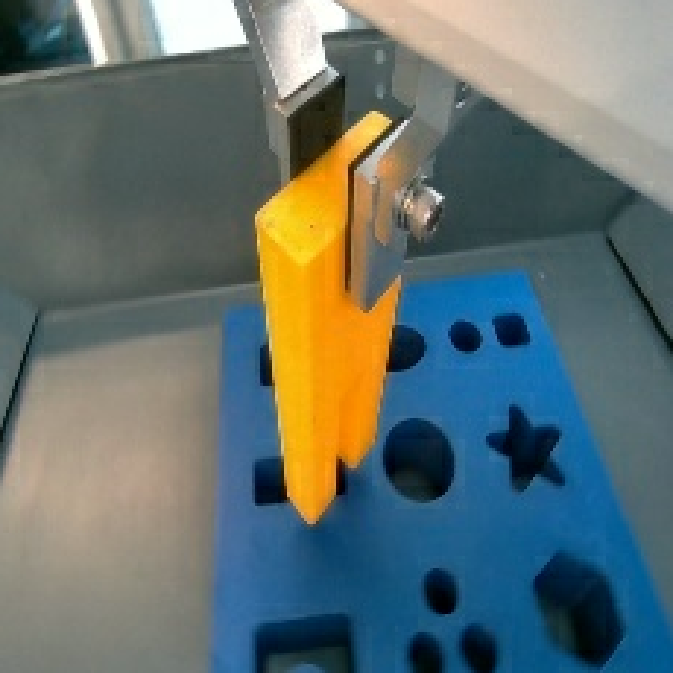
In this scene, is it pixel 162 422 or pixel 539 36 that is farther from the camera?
pixel 162 422

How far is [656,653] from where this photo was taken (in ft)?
0.730

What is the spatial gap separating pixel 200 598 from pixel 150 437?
0.105 metres

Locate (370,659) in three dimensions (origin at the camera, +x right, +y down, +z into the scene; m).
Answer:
(0.016, 0.119, 0.222)

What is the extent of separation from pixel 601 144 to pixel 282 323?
102mm

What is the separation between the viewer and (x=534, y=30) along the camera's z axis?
0.221ft

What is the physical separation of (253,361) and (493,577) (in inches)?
7.01

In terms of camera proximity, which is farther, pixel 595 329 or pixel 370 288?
pixel 595 329

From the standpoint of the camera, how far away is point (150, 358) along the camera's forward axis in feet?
1.243

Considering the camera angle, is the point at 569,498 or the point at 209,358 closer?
the point at 569,498

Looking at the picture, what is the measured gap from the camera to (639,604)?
234 millimetres

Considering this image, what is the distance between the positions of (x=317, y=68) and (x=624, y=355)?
13.77 inches

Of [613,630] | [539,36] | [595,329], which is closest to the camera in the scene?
[539,36]

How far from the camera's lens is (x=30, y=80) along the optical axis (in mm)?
328

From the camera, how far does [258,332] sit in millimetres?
327

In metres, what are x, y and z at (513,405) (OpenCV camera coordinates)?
(0.112, 0.033, 0.294)

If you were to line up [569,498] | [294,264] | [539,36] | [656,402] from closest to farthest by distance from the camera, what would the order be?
[539,36] < [294,264] < [569,498] < [656,402]

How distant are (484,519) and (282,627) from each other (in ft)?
0.390

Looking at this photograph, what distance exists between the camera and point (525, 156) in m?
0.403

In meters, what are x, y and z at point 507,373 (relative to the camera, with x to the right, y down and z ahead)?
(0.113, 0.018, 0.305)

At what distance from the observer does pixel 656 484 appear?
0.318 metres

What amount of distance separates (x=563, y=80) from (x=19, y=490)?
0.383 metres

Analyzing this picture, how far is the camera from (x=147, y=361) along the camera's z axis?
378 millimetres
